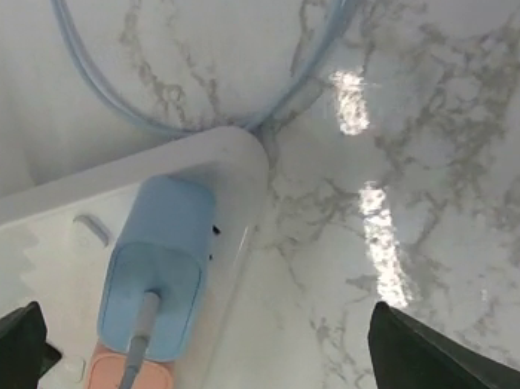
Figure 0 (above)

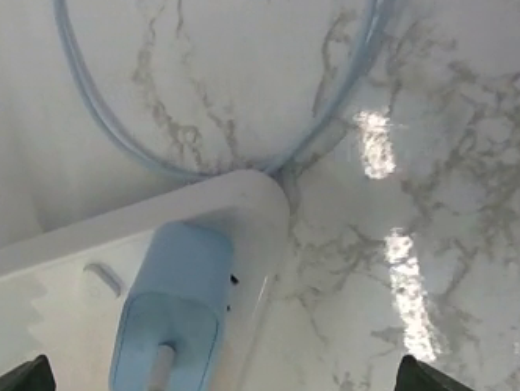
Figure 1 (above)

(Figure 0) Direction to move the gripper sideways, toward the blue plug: left.
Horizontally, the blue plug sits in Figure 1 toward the left.
